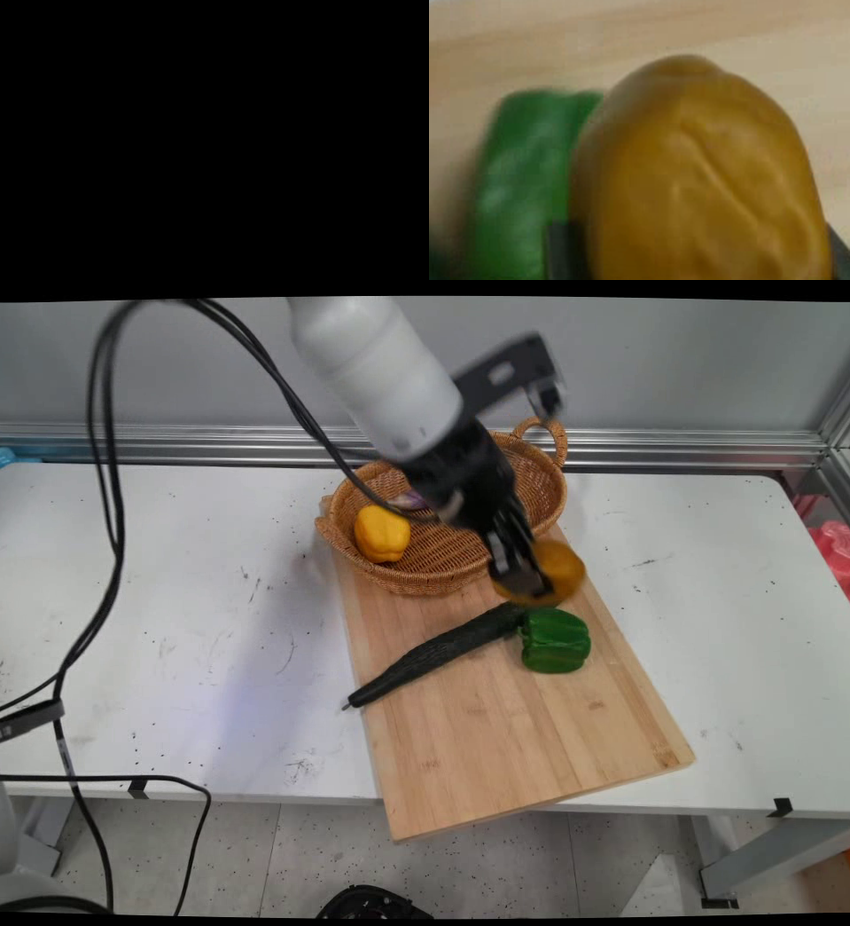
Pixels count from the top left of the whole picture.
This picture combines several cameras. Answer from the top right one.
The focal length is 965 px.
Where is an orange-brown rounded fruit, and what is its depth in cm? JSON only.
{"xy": [705, 234], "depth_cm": 15.0}
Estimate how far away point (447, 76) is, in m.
0.41
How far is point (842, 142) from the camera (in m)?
0.40
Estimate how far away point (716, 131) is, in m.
0.16
